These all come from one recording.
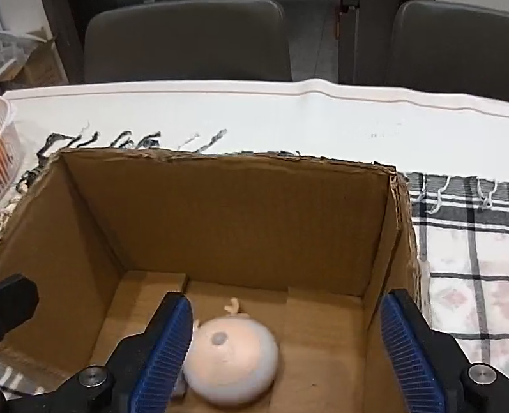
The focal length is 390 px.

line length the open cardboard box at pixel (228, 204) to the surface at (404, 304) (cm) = 16.7
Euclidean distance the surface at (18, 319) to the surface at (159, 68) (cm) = 56.7
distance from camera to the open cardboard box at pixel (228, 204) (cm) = 25.7
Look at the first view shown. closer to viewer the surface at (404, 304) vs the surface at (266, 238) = surface at (404, 304)
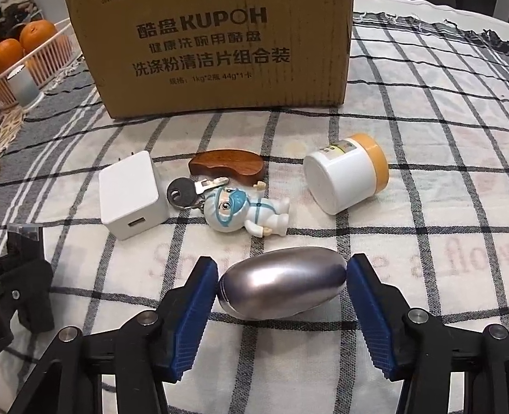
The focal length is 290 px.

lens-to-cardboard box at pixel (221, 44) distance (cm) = 19.1
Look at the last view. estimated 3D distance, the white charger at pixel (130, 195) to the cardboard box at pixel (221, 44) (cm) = 12.8
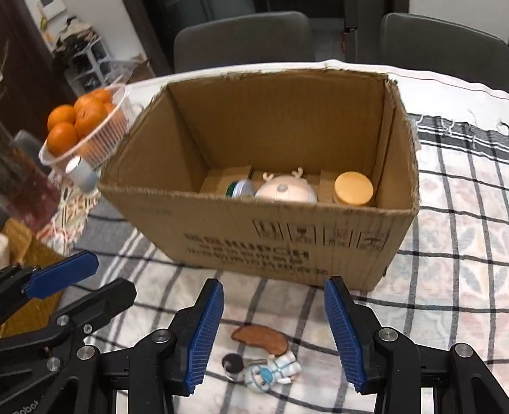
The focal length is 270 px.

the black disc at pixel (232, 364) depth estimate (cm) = 22.4
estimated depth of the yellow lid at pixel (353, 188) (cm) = 25.2
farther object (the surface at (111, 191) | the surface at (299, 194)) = surface at (299, 194)
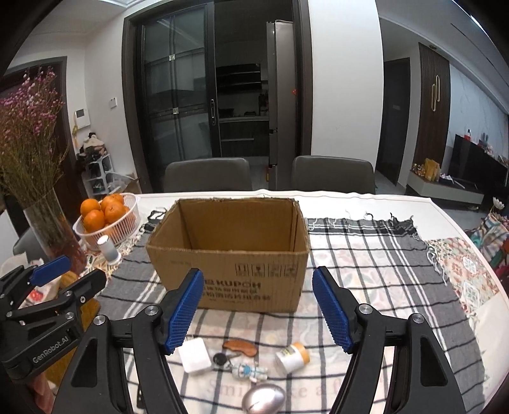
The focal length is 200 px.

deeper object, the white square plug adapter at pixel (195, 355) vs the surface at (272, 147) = surface at (272, 147)
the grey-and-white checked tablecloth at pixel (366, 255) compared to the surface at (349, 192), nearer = grey-and-white checked tablecloth at pixel (366, 255)
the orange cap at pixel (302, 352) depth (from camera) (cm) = 22.3
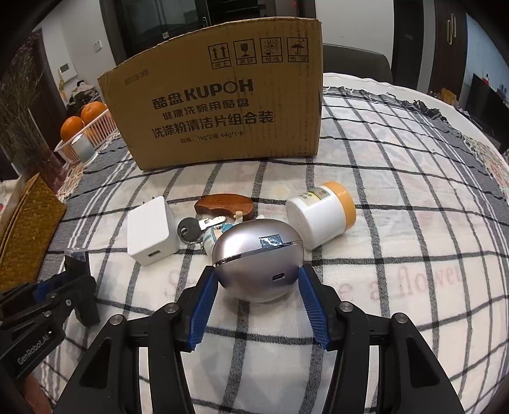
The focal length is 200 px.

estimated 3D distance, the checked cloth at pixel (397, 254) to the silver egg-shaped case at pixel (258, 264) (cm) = 12.2
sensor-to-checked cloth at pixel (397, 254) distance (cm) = 13.2
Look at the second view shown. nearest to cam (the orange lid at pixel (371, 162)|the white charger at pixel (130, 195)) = orange lid
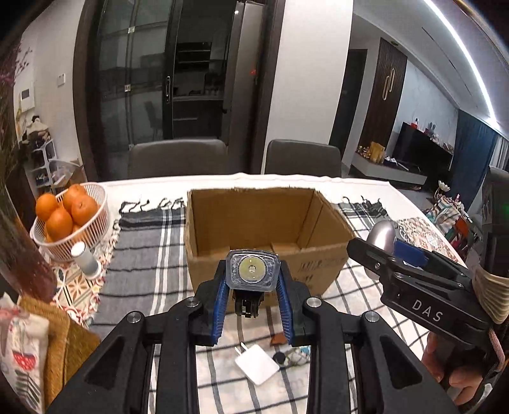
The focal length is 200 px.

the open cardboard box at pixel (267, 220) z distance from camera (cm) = 37.6
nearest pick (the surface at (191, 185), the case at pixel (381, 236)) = case at pixel (381, 236)
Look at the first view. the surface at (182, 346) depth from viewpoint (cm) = 10.9
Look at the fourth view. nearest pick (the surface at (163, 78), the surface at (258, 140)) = surface at (163, 78)
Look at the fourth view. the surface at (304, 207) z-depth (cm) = 61.9
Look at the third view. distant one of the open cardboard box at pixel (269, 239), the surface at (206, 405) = surface at (206, 405)
